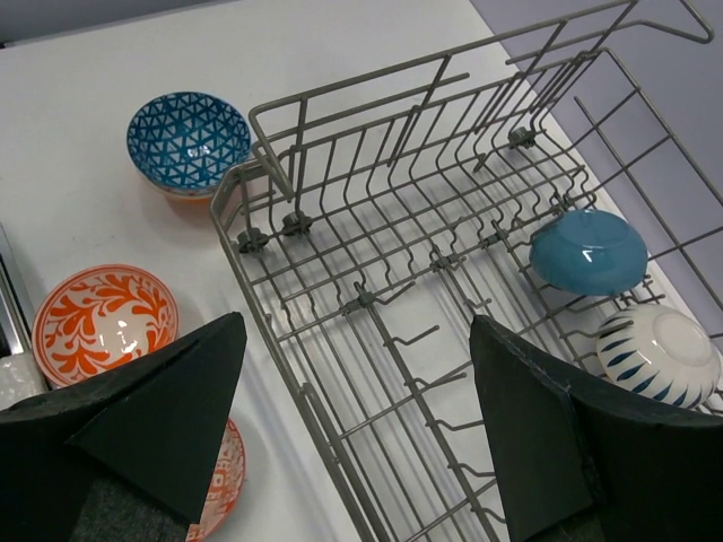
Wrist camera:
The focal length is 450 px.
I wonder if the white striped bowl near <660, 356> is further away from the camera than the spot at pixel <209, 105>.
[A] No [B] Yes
A
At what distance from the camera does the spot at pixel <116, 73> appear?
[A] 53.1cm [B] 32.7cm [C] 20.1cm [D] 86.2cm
A
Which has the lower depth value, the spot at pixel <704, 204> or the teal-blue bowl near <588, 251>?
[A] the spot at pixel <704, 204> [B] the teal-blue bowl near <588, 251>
B
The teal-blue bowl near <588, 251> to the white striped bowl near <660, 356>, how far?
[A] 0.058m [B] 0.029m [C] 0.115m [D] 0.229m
C
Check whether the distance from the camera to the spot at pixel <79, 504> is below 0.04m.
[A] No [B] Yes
A
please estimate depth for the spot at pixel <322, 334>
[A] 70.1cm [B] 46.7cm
B
